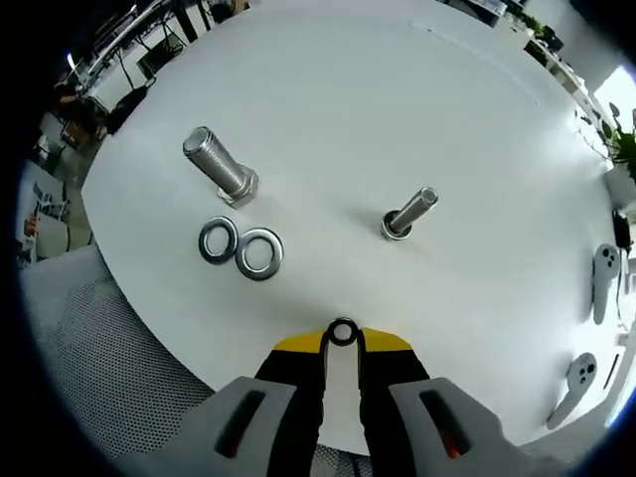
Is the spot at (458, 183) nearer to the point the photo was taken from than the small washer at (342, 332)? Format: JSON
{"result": false}

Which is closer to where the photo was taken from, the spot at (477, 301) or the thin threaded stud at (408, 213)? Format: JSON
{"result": "thin threaded stud at (408, 213)"}

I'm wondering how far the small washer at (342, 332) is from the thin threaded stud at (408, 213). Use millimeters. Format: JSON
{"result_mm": 85}

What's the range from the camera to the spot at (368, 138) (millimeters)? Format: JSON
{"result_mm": 155}

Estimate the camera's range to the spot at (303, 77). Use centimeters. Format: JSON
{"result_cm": 17.3}

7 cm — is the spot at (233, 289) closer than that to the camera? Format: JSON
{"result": false}

